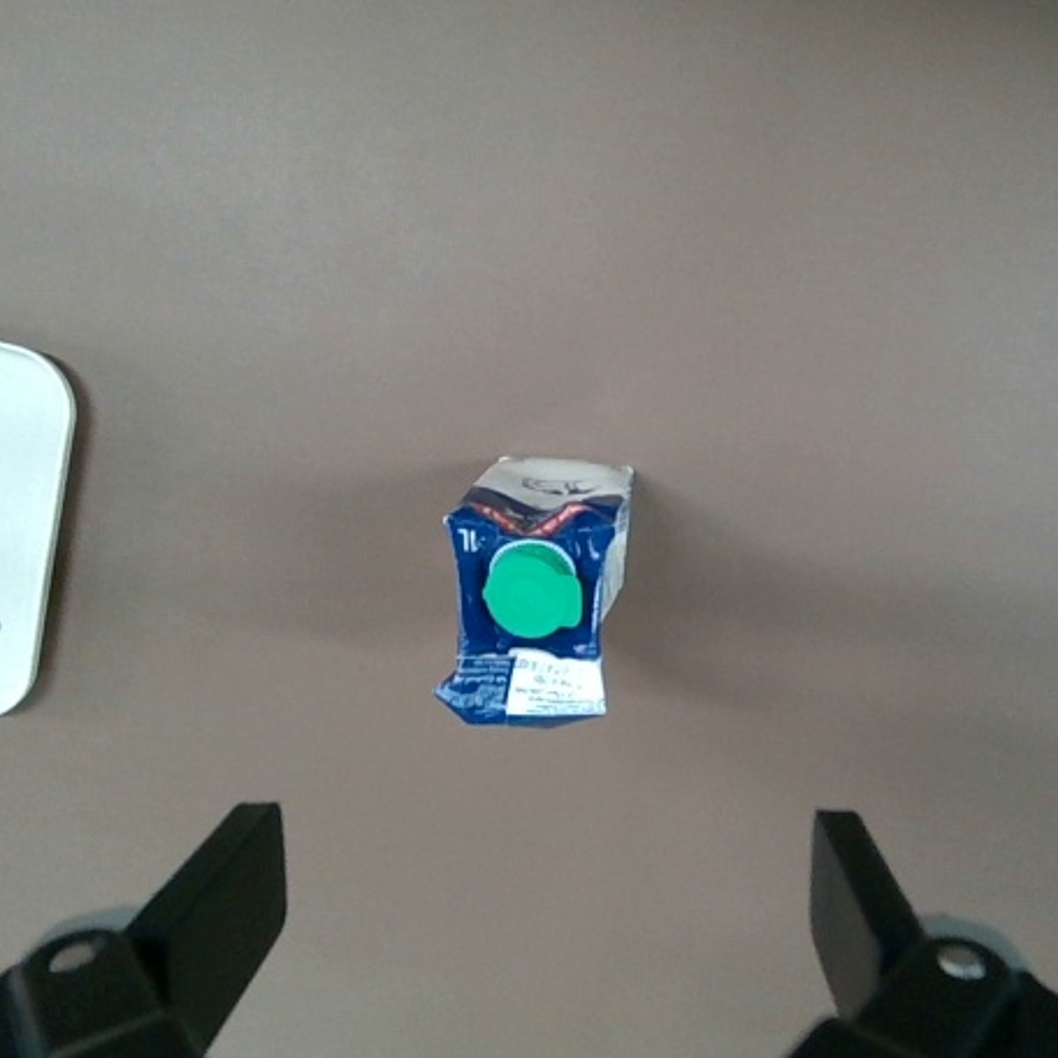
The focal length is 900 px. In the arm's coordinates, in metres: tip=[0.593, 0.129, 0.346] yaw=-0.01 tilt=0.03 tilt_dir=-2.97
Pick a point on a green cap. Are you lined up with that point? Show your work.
Green cap: at (530, 592)
Spot straight below the gripper: (592, 628)
Gap right in the image ≈ -0.020 m
Gap up in the image ≈ 0.014 m
Image right, in the arm's axes = (cos(yaw), sin(yaw)) = (cos(-0.01), sin(-0.01)) = (1.000, -0.010)
Image up, in the arm's axes = (-sin(yaw), cos(yaw)) = (0.010, 1.000)
Move = gap right × image right + gap up × image up = -0.020 × (1.000, -0.010) + 0.014 × (0.010, 1.000) = (-0.020, 0.014) m
Target = tip + move = (0.593, 0.129) + (-0.020, 0.014) = (0.573, 0.143) m
Length of the move = √((-0.020)² + 0.014²) = 0.024 m
Lined up (within 0.02 m)? 0.024 ≥ 0.02, so no
